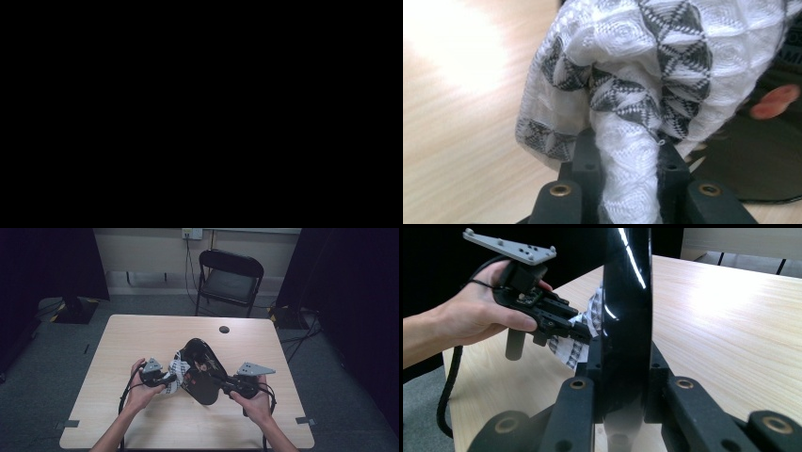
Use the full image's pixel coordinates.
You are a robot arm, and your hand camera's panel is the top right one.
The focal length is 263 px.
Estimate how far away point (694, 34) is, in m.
0.067
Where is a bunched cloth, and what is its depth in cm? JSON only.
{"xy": [639, 78], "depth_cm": 7.8}
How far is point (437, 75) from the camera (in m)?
0.214
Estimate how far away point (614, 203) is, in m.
0.073
